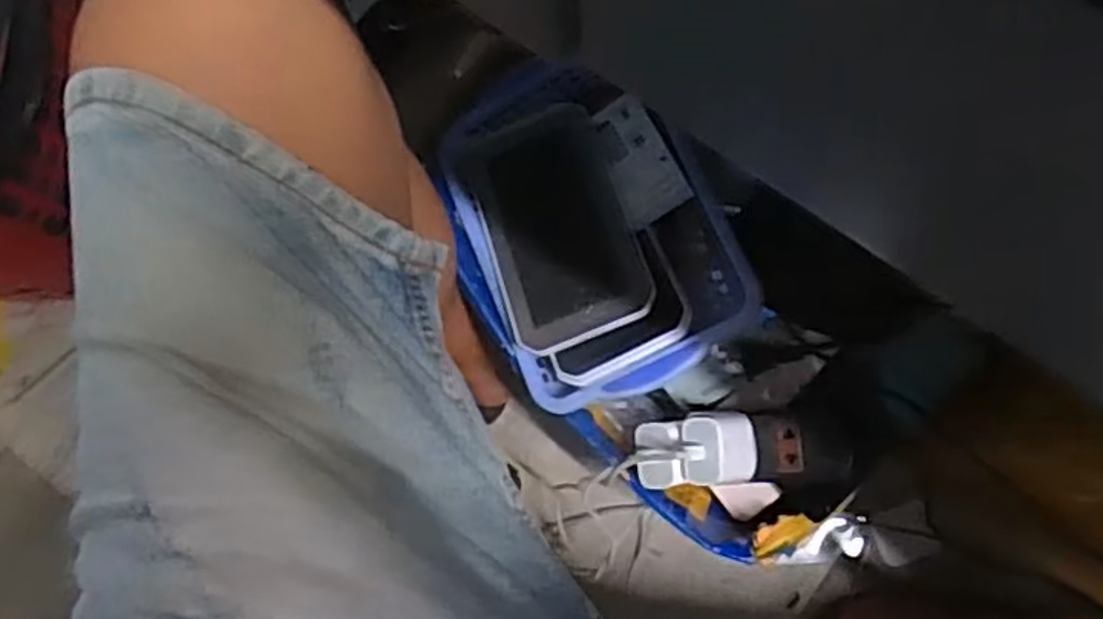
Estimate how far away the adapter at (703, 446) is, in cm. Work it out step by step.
Endpoints: (634, 455), (757, 445)
Actual size ≈ 7.9 cm
Size in pixels = √((757 - 634)² + (455 - 445)²) = 123 px
Focal length ≈ 900 px
Distance from the camera = focal length · actual size / size in pixels = 900 · 7.9 / 123 = 57.8 cm
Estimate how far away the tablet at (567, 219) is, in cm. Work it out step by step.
Endpoints: (516, 134), (595, 336)
Actual size ≈ 14.7 cm
Size in pixels = √((595 - 516)² + (336 - 134)²) = 217 px
Distance from the camera = focal length · actual size / size in pixels = 900 · 14.7 / 217 = 61.0 cm
